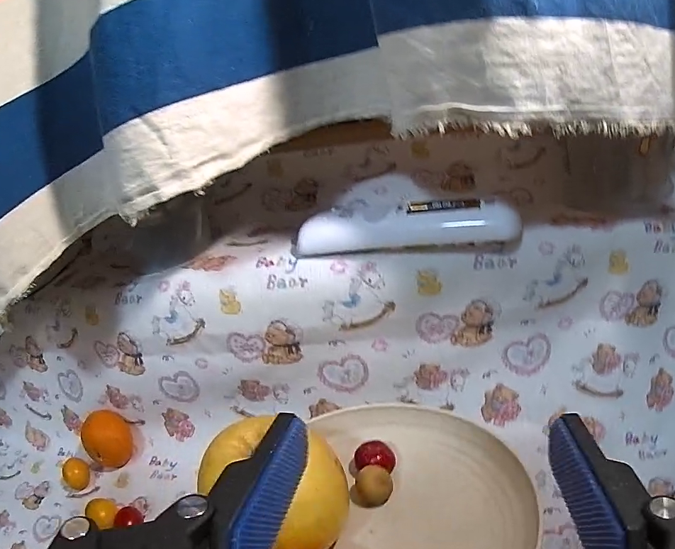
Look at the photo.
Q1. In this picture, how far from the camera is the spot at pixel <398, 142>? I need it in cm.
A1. 37.4

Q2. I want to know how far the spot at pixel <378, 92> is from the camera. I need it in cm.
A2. 27.7

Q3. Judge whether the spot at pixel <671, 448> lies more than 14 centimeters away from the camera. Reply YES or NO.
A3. YES.

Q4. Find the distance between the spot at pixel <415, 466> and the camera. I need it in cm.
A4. 26.9

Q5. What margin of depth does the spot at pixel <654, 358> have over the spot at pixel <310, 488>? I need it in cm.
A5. 6.4

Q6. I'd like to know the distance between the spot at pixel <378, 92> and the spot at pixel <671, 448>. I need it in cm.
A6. 35.1

